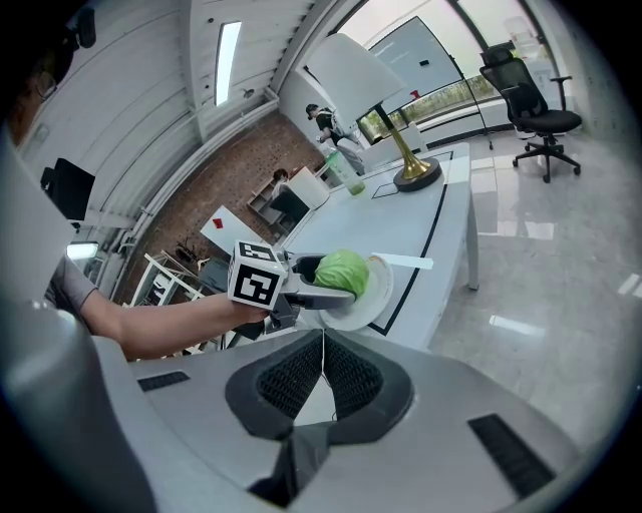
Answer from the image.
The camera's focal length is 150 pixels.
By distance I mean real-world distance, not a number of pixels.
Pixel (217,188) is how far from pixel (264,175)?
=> 38.2 inches
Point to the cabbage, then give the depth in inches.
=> (344,273), 9.0 inches
